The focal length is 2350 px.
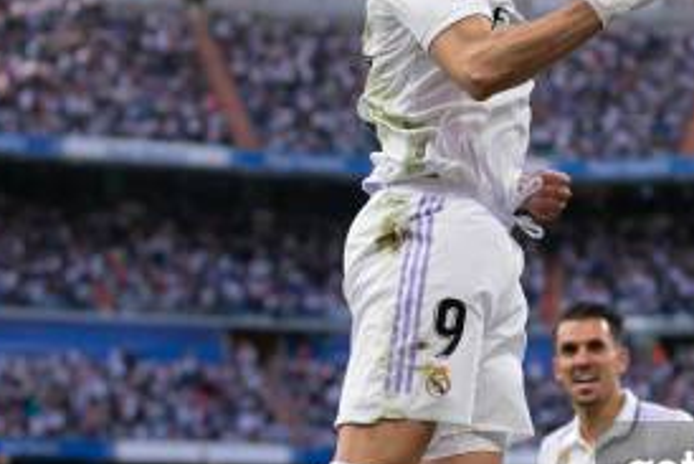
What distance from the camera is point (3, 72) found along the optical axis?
66680 mm

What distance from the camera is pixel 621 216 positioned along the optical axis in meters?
70.0

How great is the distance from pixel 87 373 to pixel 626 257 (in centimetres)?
1614

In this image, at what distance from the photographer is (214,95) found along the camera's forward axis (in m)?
68.9

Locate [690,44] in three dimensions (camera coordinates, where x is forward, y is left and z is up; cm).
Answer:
(7062, -1032, 564)

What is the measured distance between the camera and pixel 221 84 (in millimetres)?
69341

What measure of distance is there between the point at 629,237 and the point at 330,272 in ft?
29.3

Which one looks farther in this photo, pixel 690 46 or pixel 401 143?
pixel 690 46

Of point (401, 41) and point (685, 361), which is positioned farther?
point (685, 361)

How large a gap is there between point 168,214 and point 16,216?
4441 millimetres

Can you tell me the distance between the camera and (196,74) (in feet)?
228

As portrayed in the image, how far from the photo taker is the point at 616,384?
11532mm

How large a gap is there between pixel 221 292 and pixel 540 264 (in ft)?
31.2

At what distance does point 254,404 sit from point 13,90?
11.1 metres

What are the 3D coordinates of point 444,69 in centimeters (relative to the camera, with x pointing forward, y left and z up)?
(765, -32, 53)

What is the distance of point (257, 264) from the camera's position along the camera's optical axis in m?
68.6

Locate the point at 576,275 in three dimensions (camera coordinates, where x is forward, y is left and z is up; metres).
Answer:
(68.39, -6.68, -1.25)

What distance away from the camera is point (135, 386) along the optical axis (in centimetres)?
6529

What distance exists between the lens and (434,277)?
7628 mm

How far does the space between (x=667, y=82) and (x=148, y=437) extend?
61.5ft

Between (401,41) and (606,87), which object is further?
(606,87)
